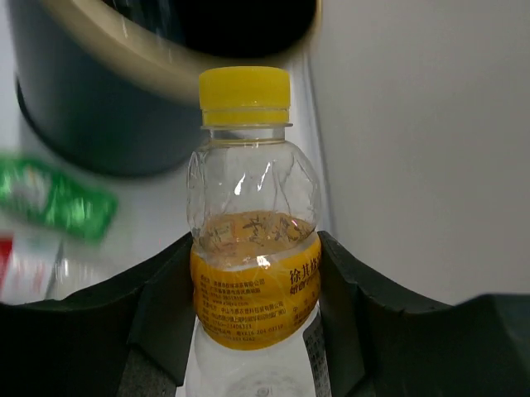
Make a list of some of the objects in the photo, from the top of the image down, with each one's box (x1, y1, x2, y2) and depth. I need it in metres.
- green crumpled packet: [0, 154, 118, 242], 0.309 m
- red and white box: [0, 235, 61, 304], 0.300 m

